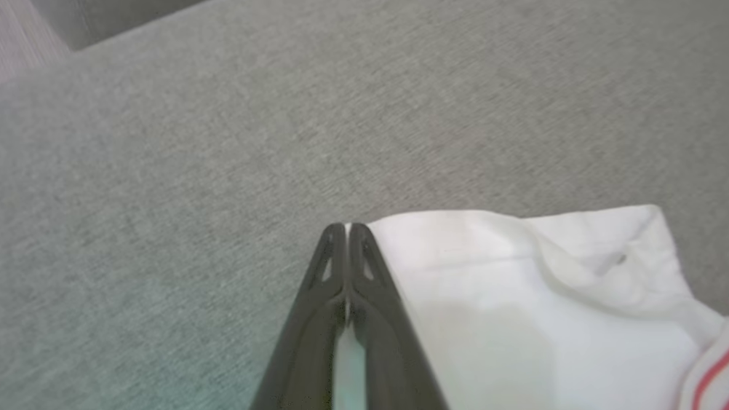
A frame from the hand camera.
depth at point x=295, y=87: 11.9cm.
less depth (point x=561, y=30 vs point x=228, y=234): Point x=228, y=234.
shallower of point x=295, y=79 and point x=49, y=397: Point x=49, y=397.
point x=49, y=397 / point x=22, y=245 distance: 4.2cm.
